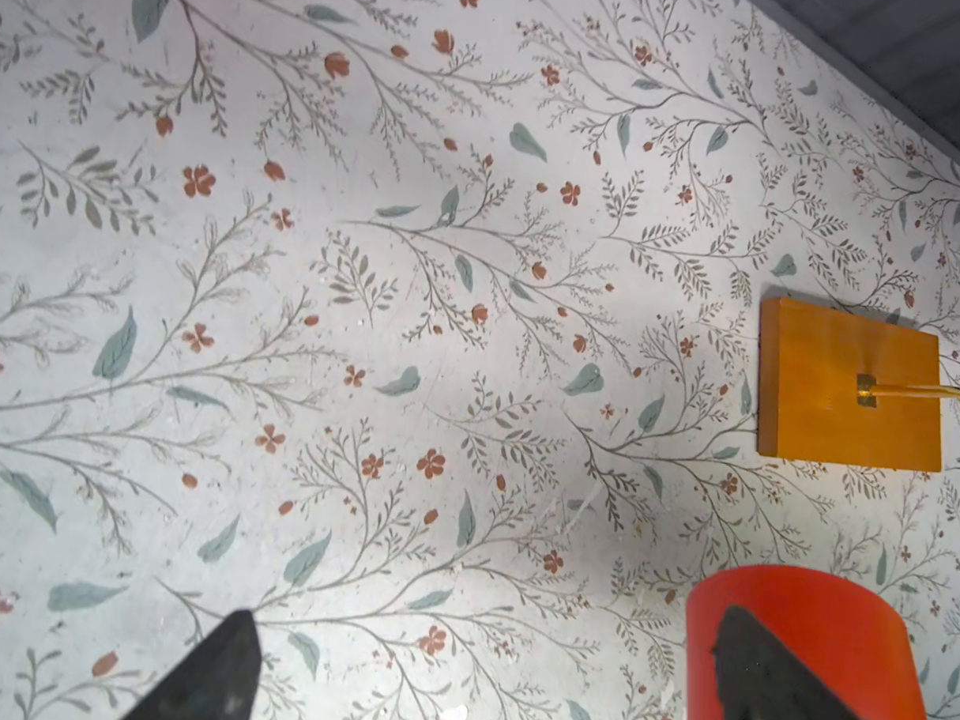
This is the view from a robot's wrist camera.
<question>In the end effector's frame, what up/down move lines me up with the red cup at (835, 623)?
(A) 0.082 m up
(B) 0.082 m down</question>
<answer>(B) 0.082 m down</answer>
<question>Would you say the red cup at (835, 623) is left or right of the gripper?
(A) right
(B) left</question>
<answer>(A) right</answer>
